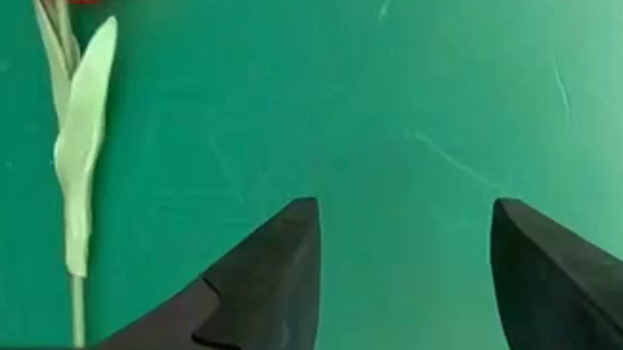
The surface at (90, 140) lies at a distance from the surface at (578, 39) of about 17.6 centimeters.
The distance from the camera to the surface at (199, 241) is 23.8 centimeters.
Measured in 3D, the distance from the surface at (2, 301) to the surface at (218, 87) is 13.0 centimeters.
